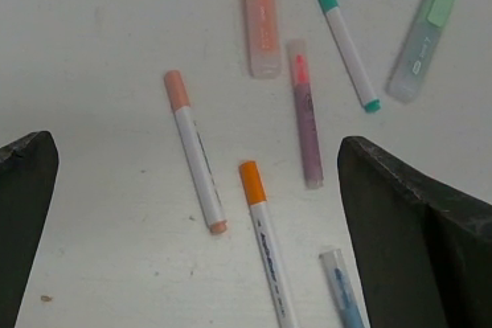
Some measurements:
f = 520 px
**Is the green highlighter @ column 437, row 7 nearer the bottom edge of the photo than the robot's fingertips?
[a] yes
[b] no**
b

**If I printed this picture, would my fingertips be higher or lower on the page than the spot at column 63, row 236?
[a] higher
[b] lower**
a

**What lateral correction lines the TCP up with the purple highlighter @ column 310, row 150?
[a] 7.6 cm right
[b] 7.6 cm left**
a

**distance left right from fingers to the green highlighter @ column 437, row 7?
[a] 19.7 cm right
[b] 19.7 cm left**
a

